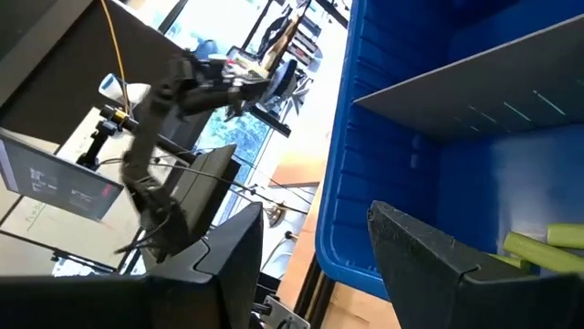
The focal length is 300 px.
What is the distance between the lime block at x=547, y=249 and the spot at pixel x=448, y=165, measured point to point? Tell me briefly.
About 6.5 inches apart.
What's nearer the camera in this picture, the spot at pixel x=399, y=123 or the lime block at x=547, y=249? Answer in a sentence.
That's the lime block at x=547, y=249.
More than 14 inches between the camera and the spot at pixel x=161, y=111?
yep
